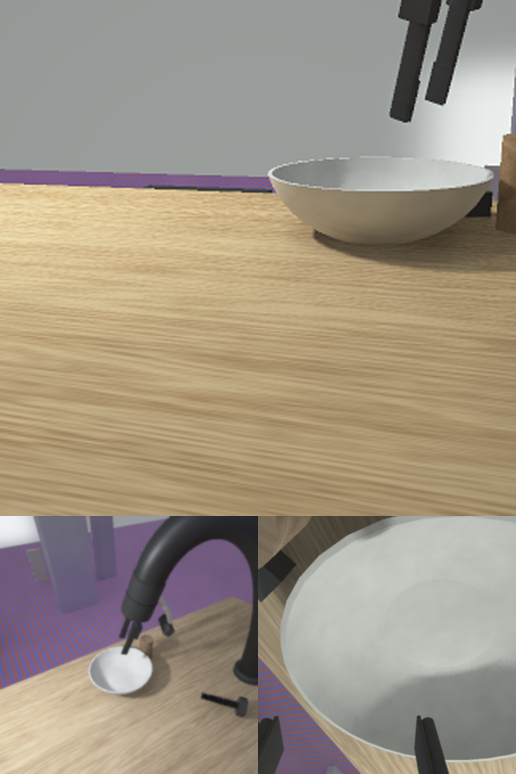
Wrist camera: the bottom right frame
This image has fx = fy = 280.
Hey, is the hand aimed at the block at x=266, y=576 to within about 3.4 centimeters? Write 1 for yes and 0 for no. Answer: 0
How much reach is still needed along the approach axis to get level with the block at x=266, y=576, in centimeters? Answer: 7.2 centimeters
